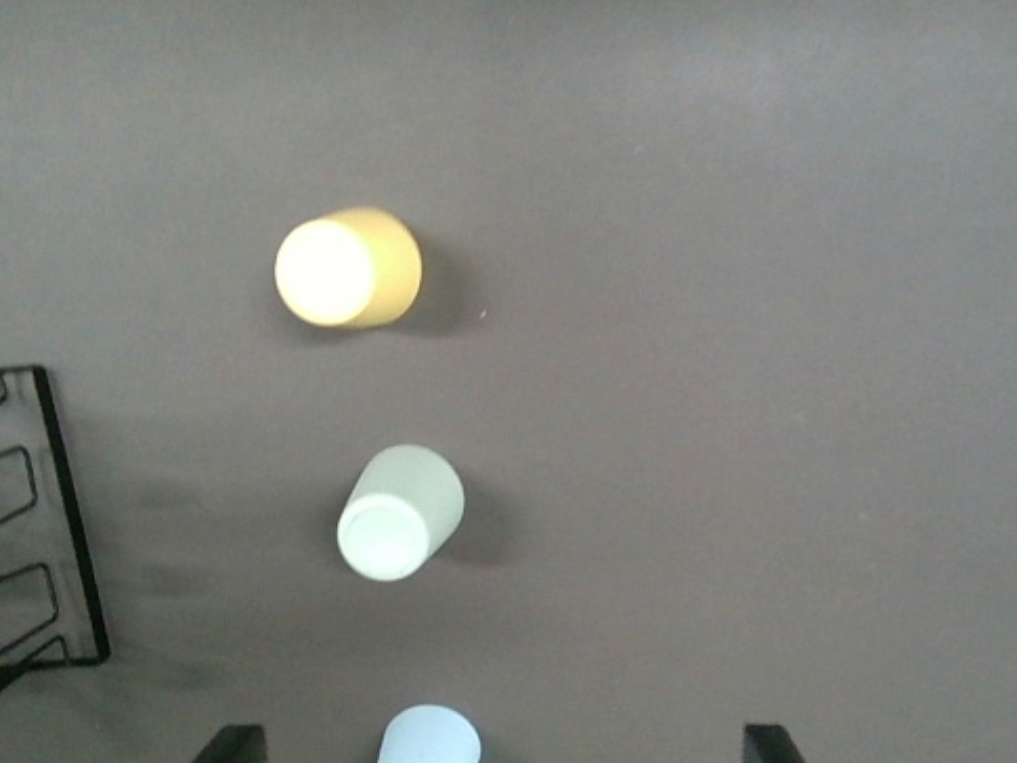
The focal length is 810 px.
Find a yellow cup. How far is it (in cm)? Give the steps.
Pixel: (349, 267)
Edge pixels: (348, 210), (348, 328)
Apparent size = 328 - 210 = 118 px
True size: about 7.1 cm
Depth = focal length * true size / apparent size = 810 * 7.1 / 118 = 48.7 cm
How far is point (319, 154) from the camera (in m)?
0.51
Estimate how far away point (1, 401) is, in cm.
56.3
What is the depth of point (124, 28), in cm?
49.6
